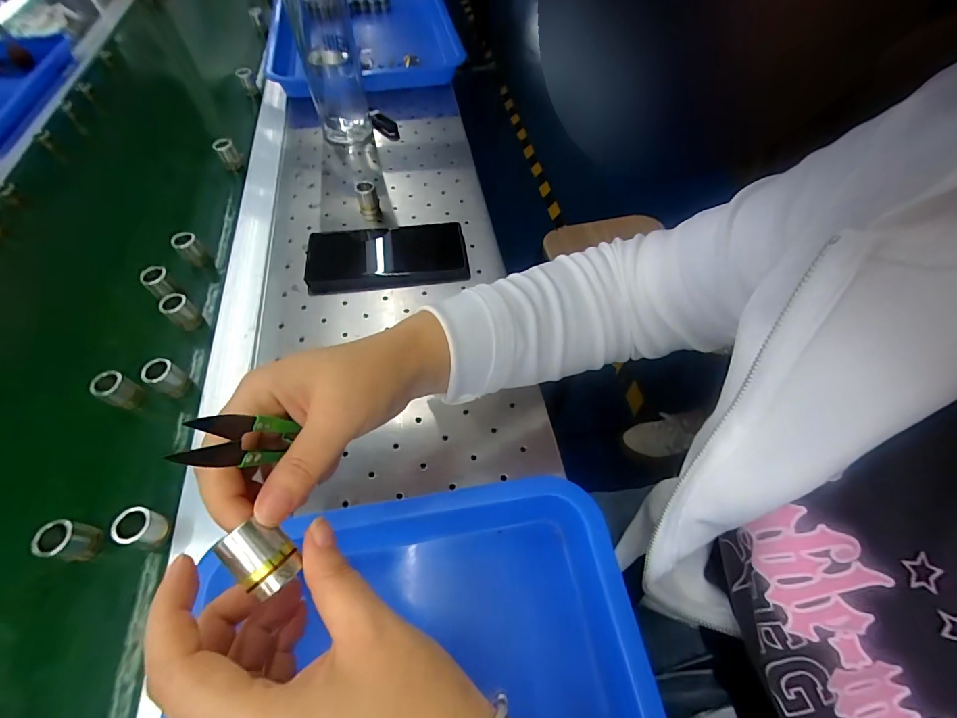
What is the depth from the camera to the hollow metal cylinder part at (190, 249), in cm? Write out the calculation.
Edge pixels: (173, 234), (207, 263)
Physical span across the line of sight ≈ 4.6 cm
Span in pixels = √((207 − 173)² + (263 − 234)²) = 45 px
Focal length ≈ 420 px
Depth = focal length × physical span / span in pixels = 420 × 4.6 / 45 = 42.9 cm
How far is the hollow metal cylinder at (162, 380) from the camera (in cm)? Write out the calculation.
Edge pixels: (144, 364), (187, 391)
Physical span across the line of sight ≈ 4.3 cm
Span in pixels = √((187 − 144)² + (391 − 364)²) = 51 px
Depth = focal length × physical span / span in pixels = 420 × 4.3 / 51 = 35.4 cm
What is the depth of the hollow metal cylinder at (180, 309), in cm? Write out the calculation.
Edge pixels: (165, 295), (196, 329)
Physical span across the line of sight ≈ 4.3 cm
Span in pixels = √((196 − 165)² + (329 − 295)²) = 46 px
Depth = focal length × physical span / span in pixels = 420 × 4.3 / 46 = 39.3 cm
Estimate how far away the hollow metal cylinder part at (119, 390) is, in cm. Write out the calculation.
Edge pixels: (94, 377), (141, 402)
Physical span across the line of sight ≈ 4.4 cm
Span in pixels = √((141 − 94)² + (402 − 377)²) = 53 px
Depth = focal length × physical span / span in pixels = 420 × 4.4 / 53 = 34.9 cm
